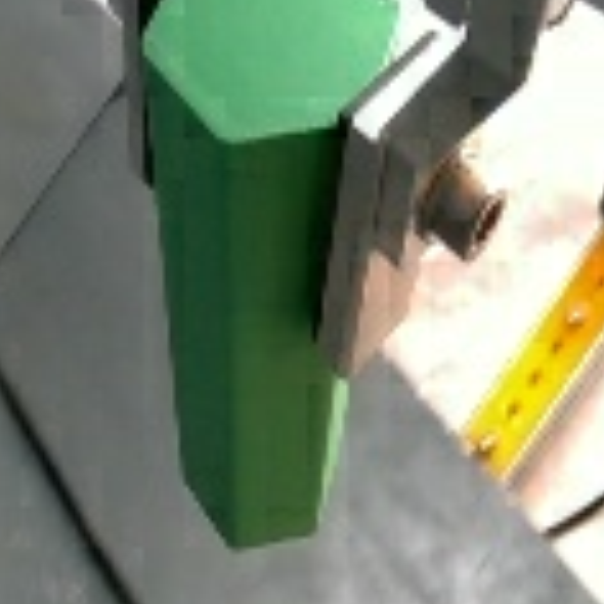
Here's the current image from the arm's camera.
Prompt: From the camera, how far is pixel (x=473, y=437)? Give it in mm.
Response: The depth of pixel (x=473, y=437) is 534mm.

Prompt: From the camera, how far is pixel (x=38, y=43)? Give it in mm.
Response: The depth of pixel (x=38, y=43) is 548mm.

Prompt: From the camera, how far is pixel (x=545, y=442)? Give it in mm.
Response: The depth of pixel (x=545, y=442) is 559mm.

